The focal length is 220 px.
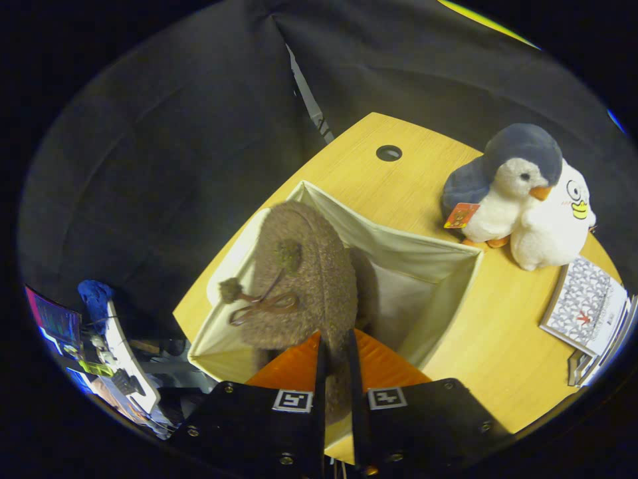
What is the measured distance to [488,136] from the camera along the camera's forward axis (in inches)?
13.90

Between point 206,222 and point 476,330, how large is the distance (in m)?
0.918

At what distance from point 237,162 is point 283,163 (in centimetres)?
21.7

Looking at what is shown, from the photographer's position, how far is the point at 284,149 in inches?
32.30

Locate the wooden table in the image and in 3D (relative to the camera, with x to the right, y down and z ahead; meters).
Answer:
[502,346], at (0.285, 0.191, 0.209)

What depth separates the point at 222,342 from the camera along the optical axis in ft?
0.716

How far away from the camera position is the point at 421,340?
18.1cm

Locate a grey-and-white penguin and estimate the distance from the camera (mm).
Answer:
[512,183], 165 mm

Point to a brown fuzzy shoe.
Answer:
[302, 286]

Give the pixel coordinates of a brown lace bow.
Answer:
[262,306]

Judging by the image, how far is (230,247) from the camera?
1.539 feet

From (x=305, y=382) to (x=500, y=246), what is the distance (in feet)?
1.217

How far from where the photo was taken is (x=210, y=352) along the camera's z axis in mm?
205

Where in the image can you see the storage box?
[428,256]

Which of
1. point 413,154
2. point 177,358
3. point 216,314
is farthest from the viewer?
point 177,358

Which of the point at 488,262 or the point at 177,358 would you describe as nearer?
the point at 488,262

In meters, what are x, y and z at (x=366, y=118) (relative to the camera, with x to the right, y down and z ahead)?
(0.127, -0.400, 0.523)

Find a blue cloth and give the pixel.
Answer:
(94, 296)

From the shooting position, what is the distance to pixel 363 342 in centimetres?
11.6

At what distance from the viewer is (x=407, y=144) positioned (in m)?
0.436

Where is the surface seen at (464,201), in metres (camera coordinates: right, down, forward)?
(0.185, -0.059, 0.232)

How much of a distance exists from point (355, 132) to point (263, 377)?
58.5 centimetres

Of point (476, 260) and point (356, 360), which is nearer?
point (356, 360)
